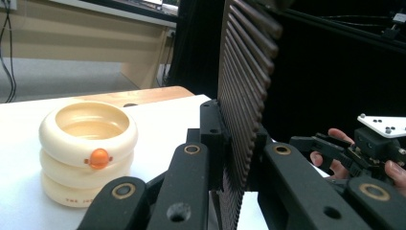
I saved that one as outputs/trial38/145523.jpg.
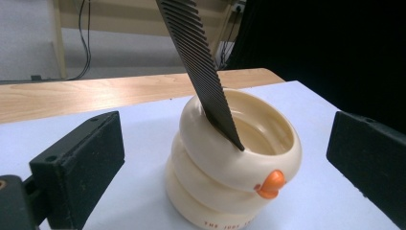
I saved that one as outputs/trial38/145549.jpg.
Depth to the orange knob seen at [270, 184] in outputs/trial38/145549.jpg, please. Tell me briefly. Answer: Close to 135 mm.
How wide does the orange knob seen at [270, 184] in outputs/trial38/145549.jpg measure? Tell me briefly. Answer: Approximately 20 mm.
